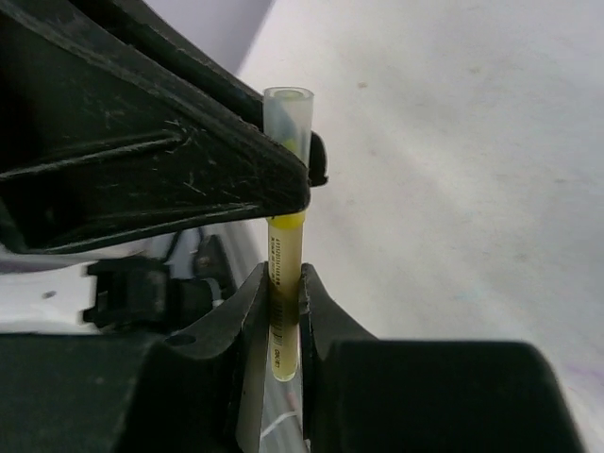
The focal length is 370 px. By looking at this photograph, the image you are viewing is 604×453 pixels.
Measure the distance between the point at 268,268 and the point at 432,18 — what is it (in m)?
0.251

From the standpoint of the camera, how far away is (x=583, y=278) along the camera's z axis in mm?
179

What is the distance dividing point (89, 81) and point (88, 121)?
10 millimetres

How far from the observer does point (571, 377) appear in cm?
17.8

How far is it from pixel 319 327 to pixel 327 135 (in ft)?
0.953

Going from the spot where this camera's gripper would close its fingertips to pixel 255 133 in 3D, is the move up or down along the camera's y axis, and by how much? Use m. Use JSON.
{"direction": "up", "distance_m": 0.041}

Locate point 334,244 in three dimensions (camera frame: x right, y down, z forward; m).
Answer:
(0.028, 0.011, 0.322)

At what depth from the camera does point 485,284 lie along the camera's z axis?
21.6 cm

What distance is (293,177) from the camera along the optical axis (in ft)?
0.308

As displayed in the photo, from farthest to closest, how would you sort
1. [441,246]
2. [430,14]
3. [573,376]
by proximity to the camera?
1. [430,14]
2. [441,246]
3. [573,376]

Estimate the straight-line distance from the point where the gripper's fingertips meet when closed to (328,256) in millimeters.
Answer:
179

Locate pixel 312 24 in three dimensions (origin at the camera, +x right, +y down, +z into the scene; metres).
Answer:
(0.011, -0.226, 0.398)

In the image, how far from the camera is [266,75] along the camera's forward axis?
18.19 inches

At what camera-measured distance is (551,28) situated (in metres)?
0.207

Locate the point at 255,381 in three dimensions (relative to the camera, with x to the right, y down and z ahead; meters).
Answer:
(-0.012, 0.037, 0.091)

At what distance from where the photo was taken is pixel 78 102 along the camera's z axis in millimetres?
88

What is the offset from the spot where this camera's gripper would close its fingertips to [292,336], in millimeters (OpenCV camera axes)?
(2, 23, -10)

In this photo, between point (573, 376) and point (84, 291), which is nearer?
point (573, 376)

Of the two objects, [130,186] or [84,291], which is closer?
[130,186]

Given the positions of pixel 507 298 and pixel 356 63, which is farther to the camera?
pixel 356 63

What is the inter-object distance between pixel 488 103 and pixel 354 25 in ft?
0.568

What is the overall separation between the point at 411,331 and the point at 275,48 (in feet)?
1.236

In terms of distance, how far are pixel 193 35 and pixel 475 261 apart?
49.9 cm

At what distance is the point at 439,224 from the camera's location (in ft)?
0.807

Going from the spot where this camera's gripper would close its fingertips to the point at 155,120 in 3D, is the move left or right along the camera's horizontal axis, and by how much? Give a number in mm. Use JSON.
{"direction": "left", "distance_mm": 29}

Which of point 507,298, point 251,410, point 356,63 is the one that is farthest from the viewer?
point 356,63

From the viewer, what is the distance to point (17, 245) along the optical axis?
3.99 inches
